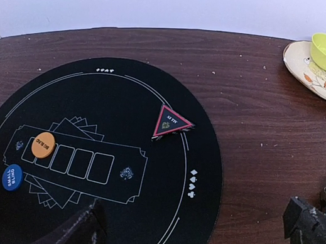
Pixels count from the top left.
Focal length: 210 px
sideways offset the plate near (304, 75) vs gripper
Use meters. It comes to 0.230 meters to the right.
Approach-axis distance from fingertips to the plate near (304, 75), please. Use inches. About 13.2 inches along the axis.
